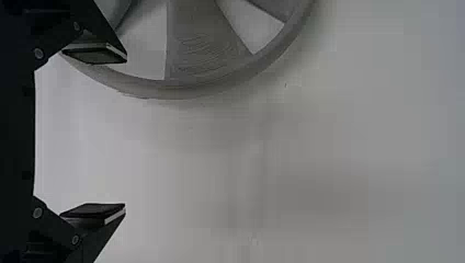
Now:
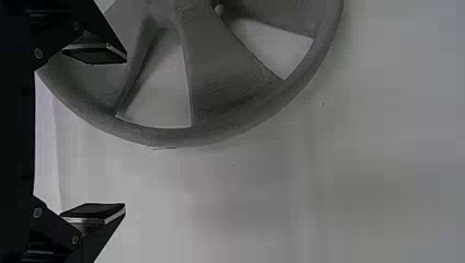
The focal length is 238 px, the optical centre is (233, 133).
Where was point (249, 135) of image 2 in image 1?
[215, 100]
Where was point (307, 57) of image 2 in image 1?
[277, 38]
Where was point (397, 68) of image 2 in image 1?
[351, 65]
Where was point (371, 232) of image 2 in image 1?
[302, 198]
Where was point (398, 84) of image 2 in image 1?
[349, 80]
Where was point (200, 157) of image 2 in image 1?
[167, 112]
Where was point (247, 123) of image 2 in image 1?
[214, 86]
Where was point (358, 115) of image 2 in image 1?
[311, 99]
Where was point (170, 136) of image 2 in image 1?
[142, 85]
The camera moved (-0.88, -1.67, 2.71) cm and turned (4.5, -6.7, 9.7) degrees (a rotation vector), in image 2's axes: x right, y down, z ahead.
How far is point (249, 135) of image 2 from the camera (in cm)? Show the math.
Same point in image 1: (215, 100)
Lens distortion: small
Without the rotation = (215, 100) rotated by (-4.5, 6.7, -9.7) degrees = (239, 120)
Parallax in y = 120 − 135 = -15 px
Pixels from centre = 120 − 133 = -13 px
Depth = (focal length × move down − pixels from centre × move ahead) ÷ parallax = (238 × (-1.67) − (-13) × 2.71) ÷ (-15) = (-397.46 − (-35.23)) ÷ (-15) = -362.23 ÷ (-15) = 24.1 cm
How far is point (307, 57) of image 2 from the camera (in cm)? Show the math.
Same point in image 1: (277, 38)
Lens distortion: small
Without the rotation = (277, 38) rotated by (-4.5, 6.7, -9.7) degrees = (289, 49)
Parallax in x = 289 − 307 = -18 px
Pixels from centre = 289 − 233 = 56 px
Depth = (focal length × move right − pixels from centre × move ahead) ÷ parallax = (238 × (-0.88) − 56 × 2.71) ÷ (-18) = (-209.44 − 151.76) ÷ (-18) = -361.2 ÷ (-18) = 20.1 cm
